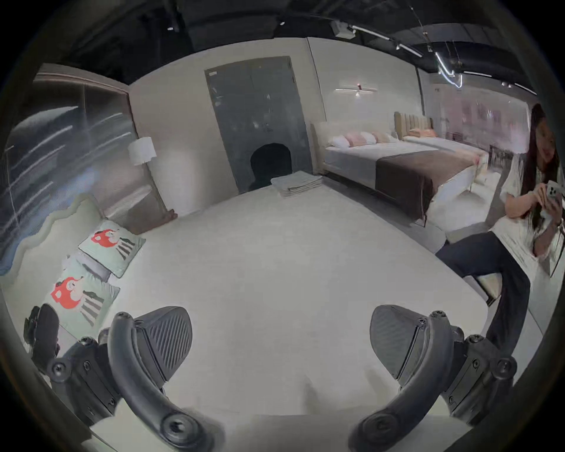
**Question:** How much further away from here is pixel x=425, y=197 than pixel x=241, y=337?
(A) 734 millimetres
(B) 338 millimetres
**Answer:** A

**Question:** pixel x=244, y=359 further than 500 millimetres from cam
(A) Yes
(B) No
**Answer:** B

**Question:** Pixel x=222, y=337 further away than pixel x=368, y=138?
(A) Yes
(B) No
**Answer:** B

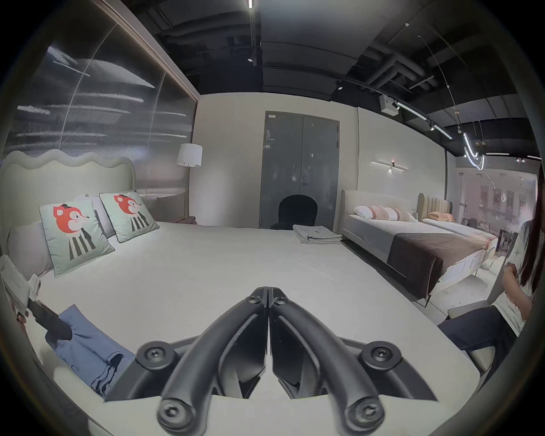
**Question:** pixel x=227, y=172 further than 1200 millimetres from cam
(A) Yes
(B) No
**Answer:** A

